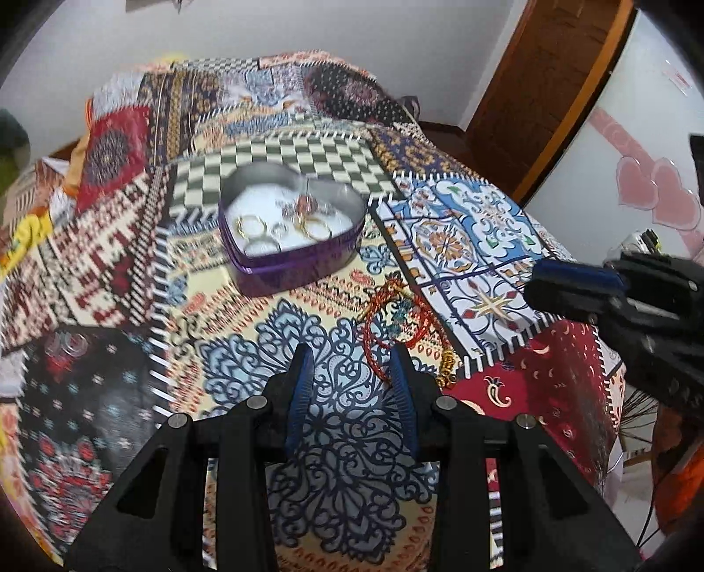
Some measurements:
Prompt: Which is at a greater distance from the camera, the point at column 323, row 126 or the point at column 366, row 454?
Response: point at column 323, row 126

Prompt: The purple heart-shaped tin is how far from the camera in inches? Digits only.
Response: 6.4

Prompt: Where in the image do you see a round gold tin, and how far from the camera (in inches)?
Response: no round gold tin visible

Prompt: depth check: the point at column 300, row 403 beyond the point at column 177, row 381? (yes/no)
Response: no

